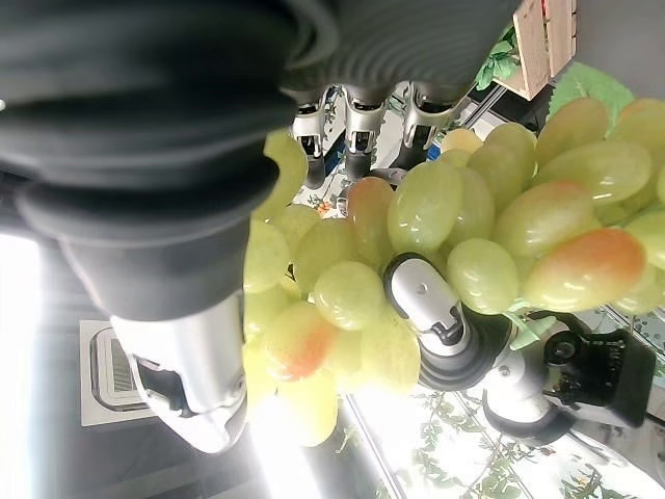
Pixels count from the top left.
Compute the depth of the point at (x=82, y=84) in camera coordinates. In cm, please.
4 centimetres from the camera.
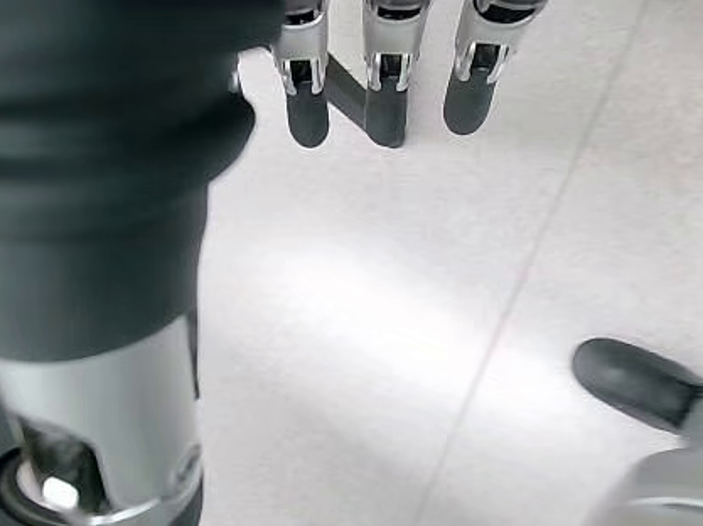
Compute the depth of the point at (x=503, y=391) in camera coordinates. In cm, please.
65 centimetres from the camera.
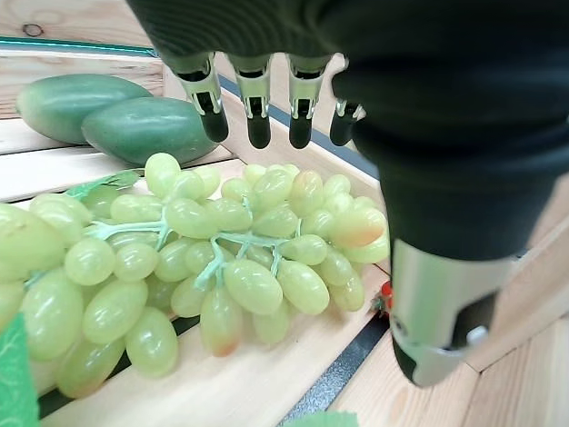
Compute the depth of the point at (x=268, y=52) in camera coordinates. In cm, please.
8 centimetres from the camera.
